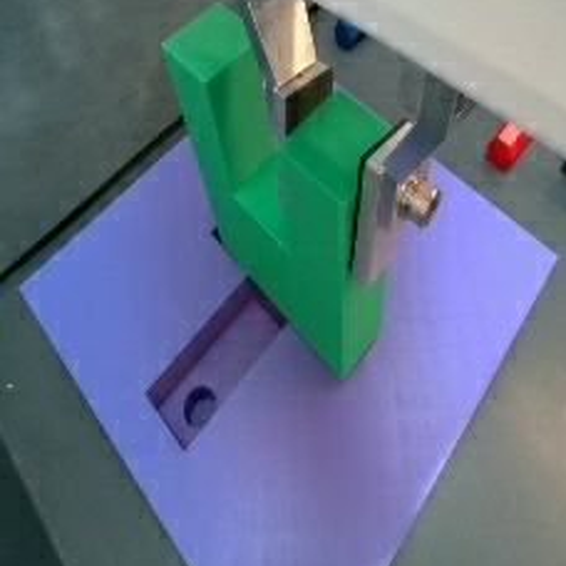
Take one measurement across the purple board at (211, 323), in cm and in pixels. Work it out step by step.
Real size ≈ 23.9 cm
Edge pixels: (69, 244), (449, 455)
Size in the image = sqrt((449 - 69)^2 + (455 - 244)^2) = 435 px
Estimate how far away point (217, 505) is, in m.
0.183
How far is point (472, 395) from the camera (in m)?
0.200
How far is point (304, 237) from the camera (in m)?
0.151
